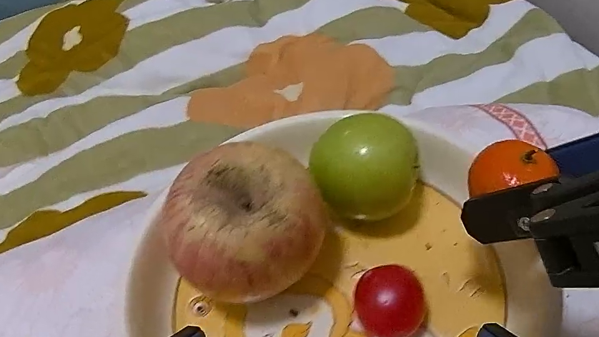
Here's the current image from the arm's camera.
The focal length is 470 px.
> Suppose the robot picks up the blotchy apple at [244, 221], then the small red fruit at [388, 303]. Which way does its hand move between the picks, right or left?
right
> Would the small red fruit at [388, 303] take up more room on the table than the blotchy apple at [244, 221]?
no
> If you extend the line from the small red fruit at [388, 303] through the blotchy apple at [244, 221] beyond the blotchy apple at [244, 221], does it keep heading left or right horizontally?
left
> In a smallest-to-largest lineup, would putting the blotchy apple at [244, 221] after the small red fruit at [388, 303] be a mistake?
no
